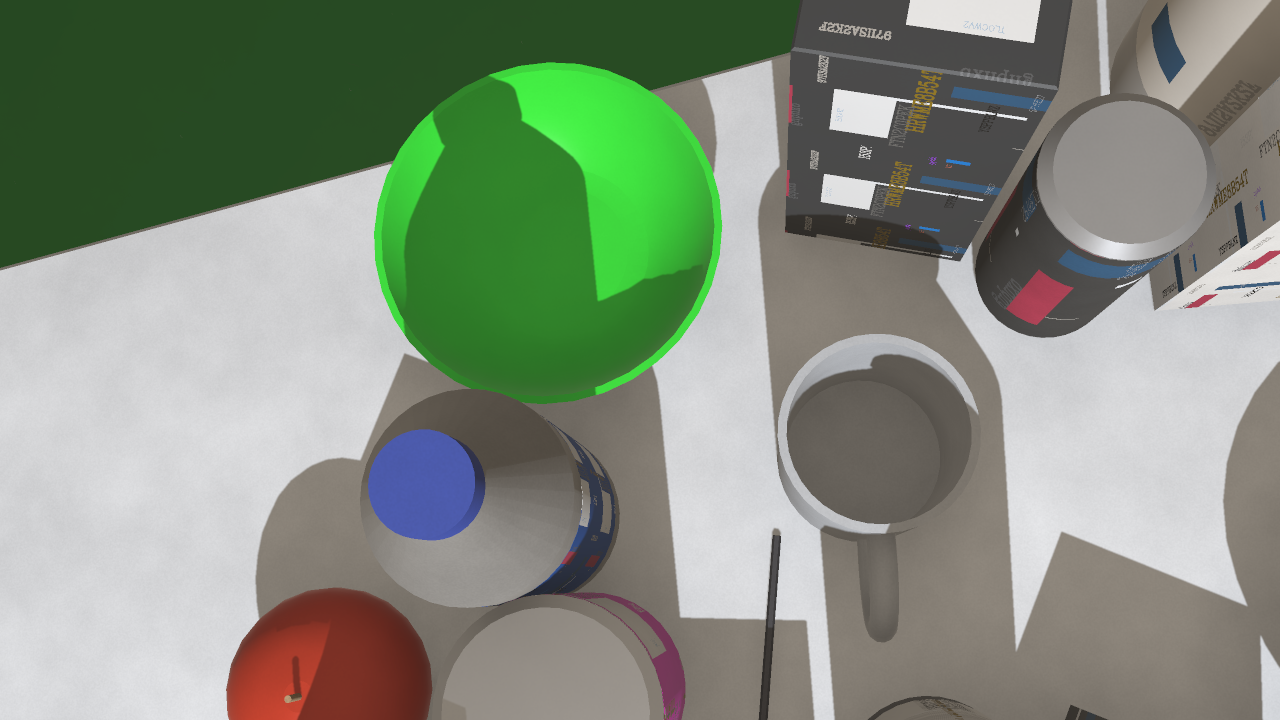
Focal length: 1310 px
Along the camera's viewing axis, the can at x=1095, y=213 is 15 in out.
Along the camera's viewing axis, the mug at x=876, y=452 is 20 in out.
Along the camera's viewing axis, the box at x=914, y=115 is 15 in out.
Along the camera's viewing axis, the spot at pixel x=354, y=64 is 57 in out.
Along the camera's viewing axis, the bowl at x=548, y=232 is 21 in out.
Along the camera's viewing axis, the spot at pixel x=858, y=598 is 20 in out.
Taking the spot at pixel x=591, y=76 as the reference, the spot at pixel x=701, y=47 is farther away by 35 in.
